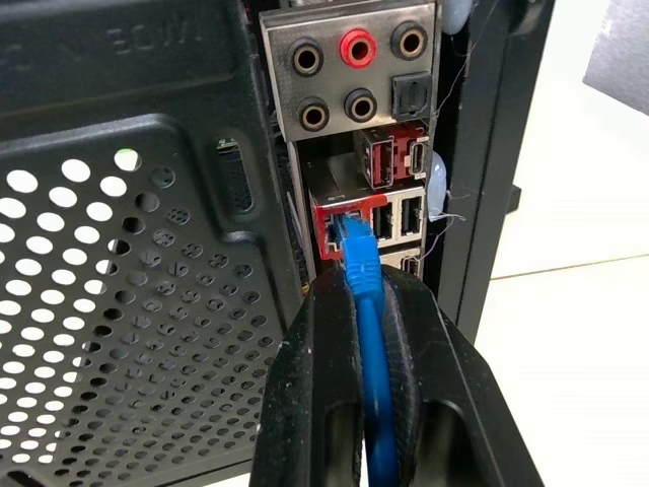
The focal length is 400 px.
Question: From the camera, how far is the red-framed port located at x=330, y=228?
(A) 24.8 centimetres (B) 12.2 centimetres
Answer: B

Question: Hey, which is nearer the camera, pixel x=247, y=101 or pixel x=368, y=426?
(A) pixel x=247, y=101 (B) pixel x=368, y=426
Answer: B

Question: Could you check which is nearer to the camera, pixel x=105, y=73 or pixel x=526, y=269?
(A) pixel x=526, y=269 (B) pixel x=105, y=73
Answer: B

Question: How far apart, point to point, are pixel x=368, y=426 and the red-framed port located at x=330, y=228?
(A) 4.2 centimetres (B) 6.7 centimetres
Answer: B

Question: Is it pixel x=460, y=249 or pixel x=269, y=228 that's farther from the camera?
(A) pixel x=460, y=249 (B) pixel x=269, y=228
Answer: A

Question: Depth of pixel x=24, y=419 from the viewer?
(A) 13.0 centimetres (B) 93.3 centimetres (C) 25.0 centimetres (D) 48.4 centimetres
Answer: A

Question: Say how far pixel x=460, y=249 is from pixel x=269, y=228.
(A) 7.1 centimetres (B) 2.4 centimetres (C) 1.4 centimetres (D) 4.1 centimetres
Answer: A

